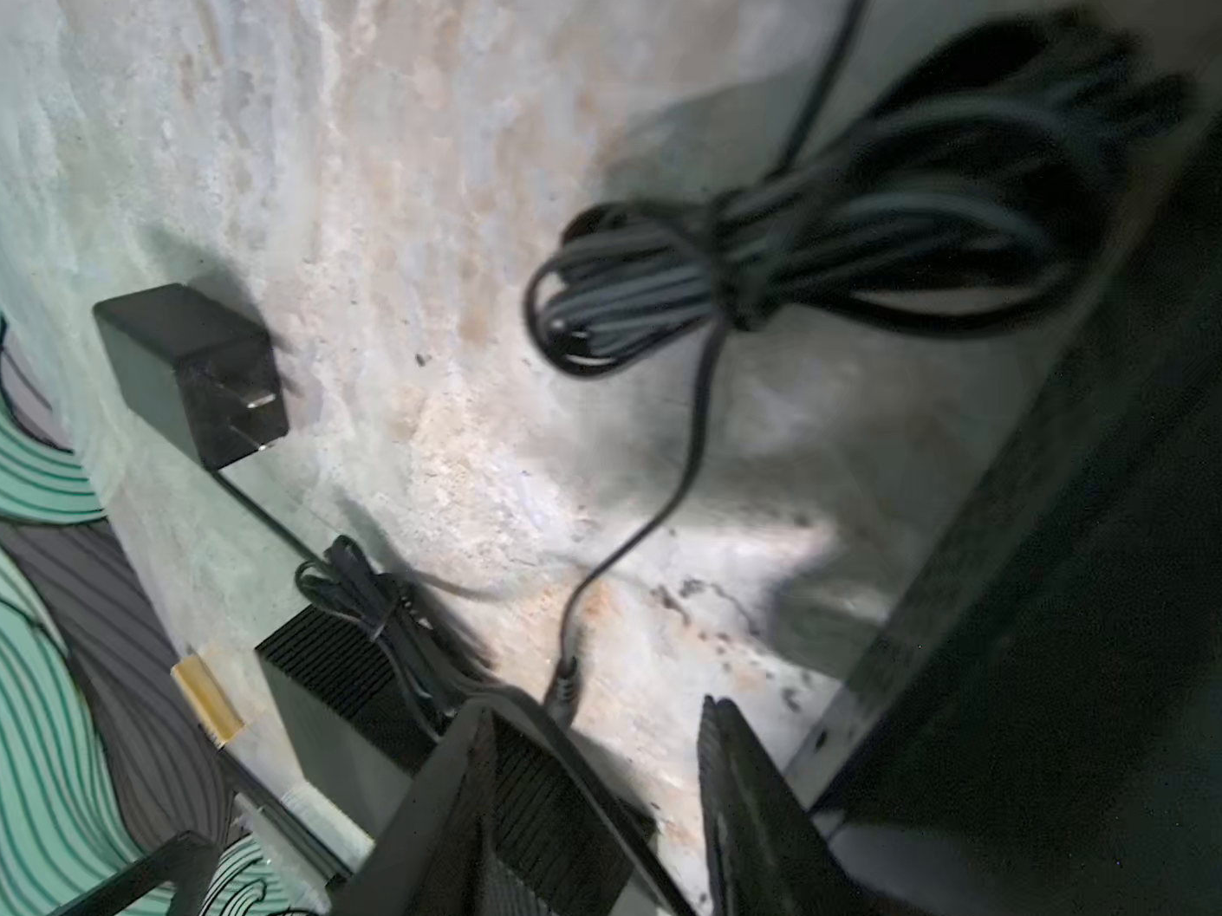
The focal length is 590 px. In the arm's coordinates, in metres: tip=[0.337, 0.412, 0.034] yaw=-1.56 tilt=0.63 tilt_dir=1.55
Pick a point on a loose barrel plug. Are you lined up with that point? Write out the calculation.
Loose barrel plug: pixel (561, 682)
Where the gripper would land if lowered straight down: (669, 625)
Error right in the picture ≈ -0.023 m
Error up in the picture ≈ -0.025 m
Picture right, in the arm's axes = (cos(yaw), sin(yaw)) = (cos(-1.56), sin(-1.56)) = (0.011, -1.000)
Picture up, in the arm's axes = (-sin(yaw), cos(yaw)) = (1.000, 0.011)
Move = error right * picture right + error up * picture up = -0.023 * (0.011, -1.000) + (-0.025) * (1.000, 0.011) = (-0.025, 0.023) m
Goal = tip + move = (0.337, 0.412) + (-0.025, 0.023) = (0.312, 0.435) m
Length of the move = sqrt((-0.025)^2 + 0.023^2) = 0.034 m
Lined up (within 0.02 m)? 0.034 >= 0.02, so no
